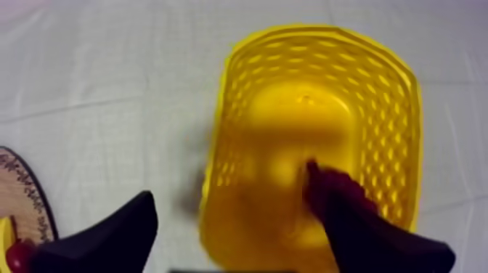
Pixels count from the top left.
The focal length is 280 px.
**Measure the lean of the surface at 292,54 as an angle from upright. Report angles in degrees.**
3

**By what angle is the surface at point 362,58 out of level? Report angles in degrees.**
87

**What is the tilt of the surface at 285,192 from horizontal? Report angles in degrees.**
2

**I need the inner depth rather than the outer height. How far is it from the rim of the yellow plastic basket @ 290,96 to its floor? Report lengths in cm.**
10.1

